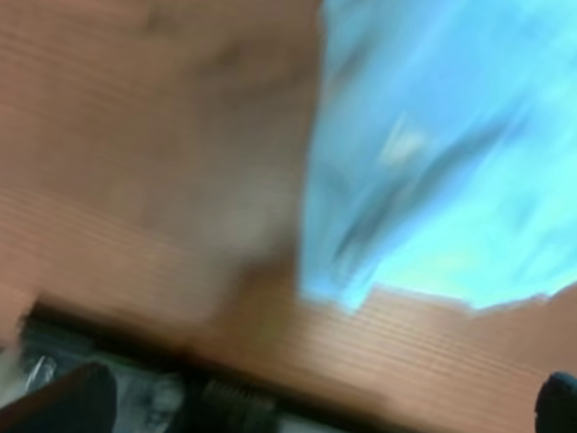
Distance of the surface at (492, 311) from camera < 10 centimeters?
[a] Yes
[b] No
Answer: b
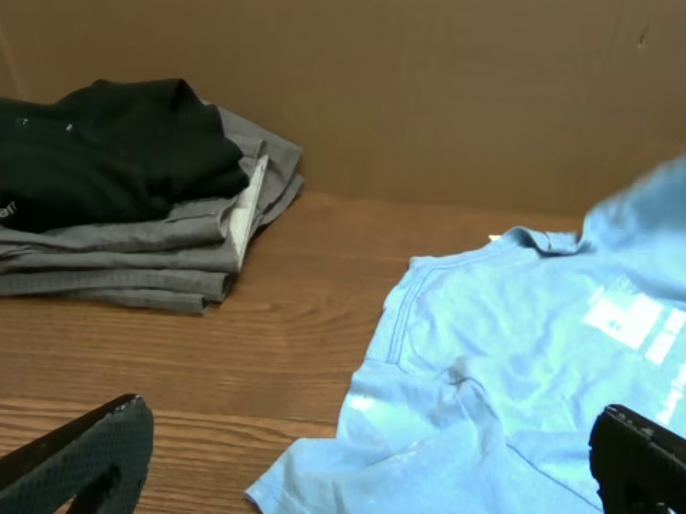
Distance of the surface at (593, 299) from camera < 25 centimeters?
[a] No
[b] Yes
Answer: a
